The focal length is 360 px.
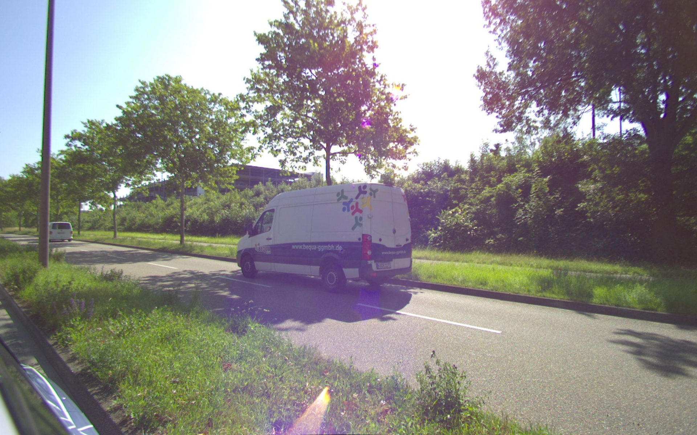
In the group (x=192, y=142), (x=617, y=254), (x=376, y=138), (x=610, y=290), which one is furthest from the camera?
(x=192, y=142)

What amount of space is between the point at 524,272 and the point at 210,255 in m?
14.5

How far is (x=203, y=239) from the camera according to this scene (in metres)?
37.2

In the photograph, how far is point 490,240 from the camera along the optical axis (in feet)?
69.5

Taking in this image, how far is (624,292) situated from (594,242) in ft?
40.9

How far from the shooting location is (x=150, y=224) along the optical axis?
190ft

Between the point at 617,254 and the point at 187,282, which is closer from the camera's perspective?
the point at 187,282

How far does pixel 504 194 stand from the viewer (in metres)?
22.5

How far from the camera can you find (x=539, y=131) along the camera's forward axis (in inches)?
689

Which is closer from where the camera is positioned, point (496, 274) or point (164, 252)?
point (496, 274)

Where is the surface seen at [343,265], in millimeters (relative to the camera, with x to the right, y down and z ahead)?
(5, 1135, 8514)

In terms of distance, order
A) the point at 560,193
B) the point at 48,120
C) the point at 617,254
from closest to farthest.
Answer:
the point at 48,120 < the point at 617,254 < the point at 560,193

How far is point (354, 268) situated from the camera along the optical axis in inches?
347

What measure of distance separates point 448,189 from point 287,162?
46.2 ft

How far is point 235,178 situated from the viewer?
27.0m

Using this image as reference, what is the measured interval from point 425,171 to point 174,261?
21.1 metres

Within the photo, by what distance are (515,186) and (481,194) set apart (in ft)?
7.89

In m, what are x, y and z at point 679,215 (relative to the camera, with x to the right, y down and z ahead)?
(14.63, -0.03, 15.76)

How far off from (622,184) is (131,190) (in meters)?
40.3

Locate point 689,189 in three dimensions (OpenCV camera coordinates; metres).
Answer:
(13.33, -1.00, 13.94)

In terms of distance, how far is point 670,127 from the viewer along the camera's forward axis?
15772 mm

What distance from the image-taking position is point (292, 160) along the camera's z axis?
1694 centimetres

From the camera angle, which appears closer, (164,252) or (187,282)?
(187,282)
